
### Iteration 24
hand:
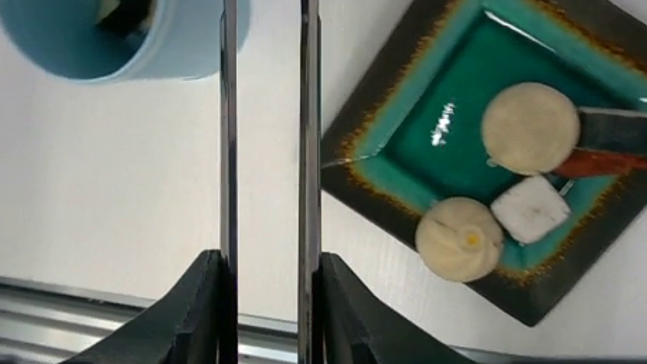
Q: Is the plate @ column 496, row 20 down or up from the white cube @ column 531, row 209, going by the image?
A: up
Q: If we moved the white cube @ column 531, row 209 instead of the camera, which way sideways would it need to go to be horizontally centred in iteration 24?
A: left

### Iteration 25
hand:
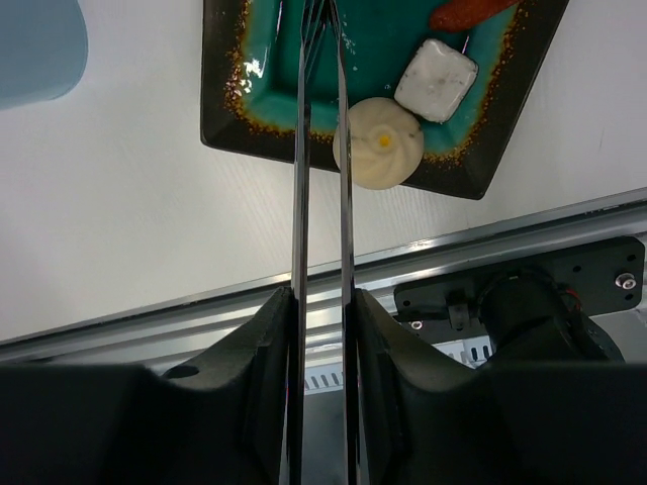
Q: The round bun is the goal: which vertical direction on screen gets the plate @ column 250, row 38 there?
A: down
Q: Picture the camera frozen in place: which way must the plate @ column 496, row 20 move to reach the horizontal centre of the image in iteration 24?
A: left
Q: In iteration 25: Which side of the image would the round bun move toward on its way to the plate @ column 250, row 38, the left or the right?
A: left
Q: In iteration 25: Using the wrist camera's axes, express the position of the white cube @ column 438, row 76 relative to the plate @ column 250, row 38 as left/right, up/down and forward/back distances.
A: right by 11.6 cm / down by 3.1 cm / back by 1.4 cm
